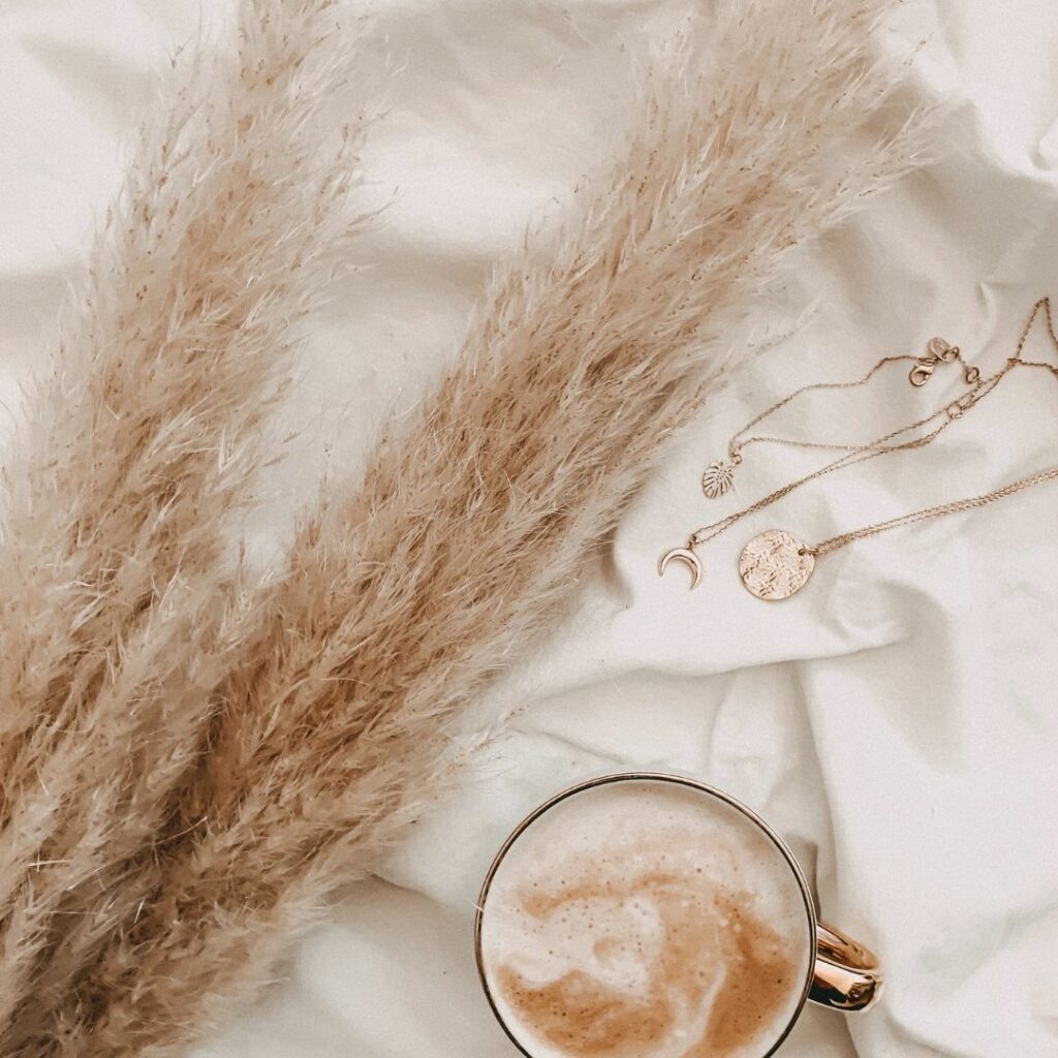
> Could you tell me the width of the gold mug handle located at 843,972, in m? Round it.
0.02 m, roughly.
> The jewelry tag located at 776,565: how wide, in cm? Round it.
It's about 2 cm across.
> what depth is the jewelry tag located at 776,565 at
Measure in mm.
Somewhere near 439 mm.
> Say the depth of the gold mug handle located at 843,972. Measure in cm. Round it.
About 41 cm from the camera.
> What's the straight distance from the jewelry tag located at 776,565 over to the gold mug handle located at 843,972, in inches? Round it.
About 4 in, straight-line.
